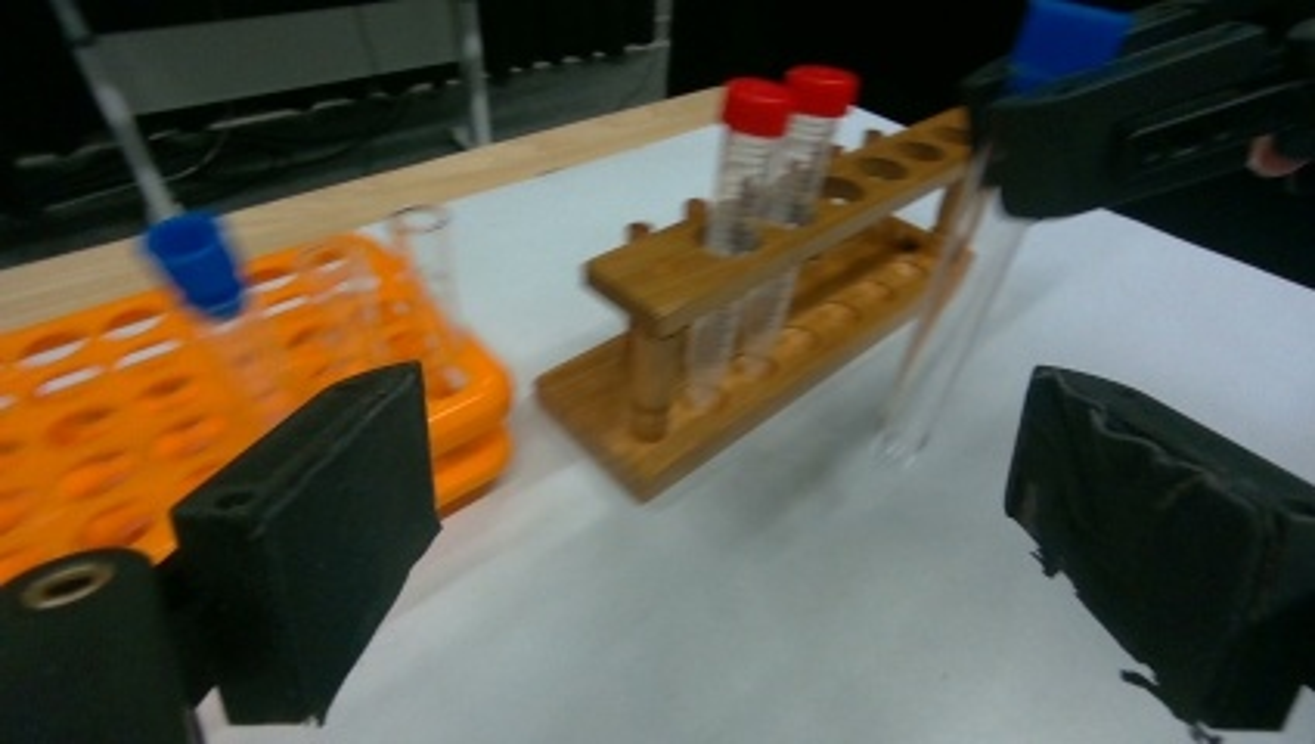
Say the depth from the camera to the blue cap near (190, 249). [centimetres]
About 14.0 cm
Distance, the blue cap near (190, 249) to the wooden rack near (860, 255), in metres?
About 0.297 m
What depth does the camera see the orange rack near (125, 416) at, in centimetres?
About 19.7 cm
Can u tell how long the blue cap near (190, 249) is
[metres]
About 0.022 m
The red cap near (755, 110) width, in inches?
About 0.8 in
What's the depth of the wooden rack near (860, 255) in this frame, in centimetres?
About 35.3 cm
